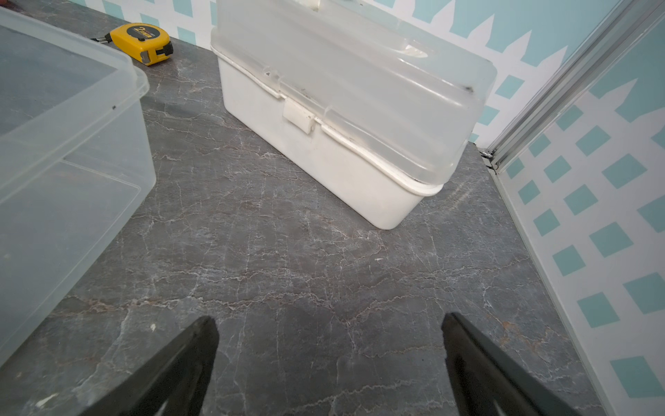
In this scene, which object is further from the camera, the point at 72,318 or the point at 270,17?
the point at 270,17

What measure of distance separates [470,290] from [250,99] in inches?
11.43

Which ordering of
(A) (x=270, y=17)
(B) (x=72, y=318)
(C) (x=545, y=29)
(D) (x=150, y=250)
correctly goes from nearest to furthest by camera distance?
(B) (x=72, y=318)
(D) (x=150, y=250)
(A) (x=270, y=17)
(C) (x=545, y=29)

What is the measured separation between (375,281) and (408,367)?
2.44 inches

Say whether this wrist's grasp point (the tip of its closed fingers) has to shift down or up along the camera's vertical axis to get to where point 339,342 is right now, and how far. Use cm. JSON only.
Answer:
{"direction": "down", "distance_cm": 4.5}

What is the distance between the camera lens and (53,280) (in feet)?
0.460

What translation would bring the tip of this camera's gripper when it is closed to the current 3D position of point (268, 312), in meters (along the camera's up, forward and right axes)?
(-0.024, 0.074, -0.043)

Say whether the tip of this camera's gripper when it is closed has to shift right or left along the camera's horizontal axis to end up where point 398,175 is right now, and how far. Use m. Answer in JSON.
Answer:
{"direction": "right", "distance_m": 0.057}

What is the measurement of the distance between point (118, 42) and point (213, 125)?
0.176m

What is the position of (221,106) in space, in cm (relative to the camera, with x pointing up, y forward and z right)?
(11.4, 30.0, -13.7)

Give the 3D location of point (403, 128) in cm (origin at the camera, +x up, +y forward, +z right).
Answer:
(5.2, 17.5, 5.8)

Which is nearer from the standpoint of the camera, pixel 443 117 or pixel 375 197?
pixel 443 117

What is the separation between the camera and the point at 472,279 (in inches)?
9.35

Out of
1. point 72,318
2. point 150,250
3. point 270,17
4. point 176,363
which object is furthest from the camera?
point 270,17

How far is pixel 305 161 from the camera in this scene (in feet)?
0.820

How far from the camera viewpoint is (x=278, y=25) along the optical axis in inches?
7.77

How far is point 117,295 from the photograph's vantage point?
151 mm

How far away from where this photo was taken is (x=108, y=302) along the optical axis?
14.8cm

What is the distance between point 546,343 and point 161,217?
358 millimetres

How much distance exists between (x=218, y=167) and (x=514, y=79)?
1.582 ft

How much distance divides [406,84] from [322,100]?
0.071 m

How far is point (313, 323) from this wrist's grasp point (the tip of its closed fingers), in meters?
0.085

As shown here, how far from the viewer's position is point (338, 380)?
155 millimetres

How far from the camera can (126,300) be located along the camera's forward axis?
0.151m

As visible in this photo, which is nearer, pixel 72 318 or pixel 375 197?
pixel 72 318

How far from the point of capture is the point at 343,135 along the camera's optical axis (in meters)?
0.201

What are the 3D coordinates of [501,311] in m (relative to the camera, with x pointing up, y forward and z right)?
(-0.098, 0.223, 0.167)
